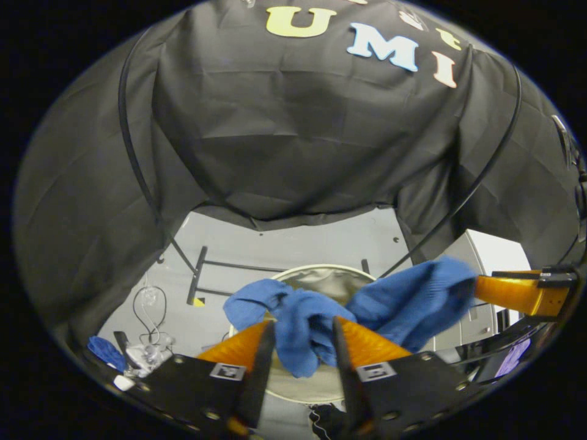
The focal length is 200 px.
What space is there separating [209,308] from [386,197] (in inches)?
50.89

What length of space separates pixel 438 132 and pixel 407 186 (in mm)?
482

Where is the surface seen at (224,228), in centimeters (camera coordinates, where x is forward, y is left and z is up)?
(109.4, 40.4, -5.8)

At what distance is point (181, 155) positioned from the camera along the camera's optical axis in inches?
33.60

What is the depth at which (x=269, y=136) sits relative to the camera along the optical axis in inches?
32.23

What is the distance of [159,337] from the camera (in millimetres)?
635

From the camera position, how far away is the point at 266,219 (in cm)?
115.4

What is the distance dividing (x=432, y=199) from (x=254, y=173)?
1.144 m

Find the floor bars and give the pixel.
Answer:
[195,282]

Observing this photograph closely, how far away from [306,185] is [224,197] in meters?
0.467

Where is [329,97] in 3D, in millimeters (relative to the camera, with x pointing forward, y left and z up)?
(679, -149, 605)

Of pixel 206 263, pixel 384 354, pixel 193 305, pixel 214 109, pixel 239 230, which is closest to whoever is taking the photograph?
pixel 384 354

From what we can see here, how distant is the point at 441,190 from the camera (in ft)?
3.289

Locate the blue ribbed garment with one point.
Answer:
[400,299]

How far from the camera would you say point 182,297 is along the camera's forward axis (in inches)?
32.11

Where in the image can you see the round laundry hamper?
(333, 267)

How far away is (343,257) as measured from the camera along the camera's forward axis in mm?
1027

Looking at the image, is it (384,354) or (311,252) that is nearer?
(384,354)

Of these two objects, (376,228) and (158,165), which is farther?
(376,228)

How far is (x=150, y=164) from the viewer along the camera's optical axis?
2.450 ft
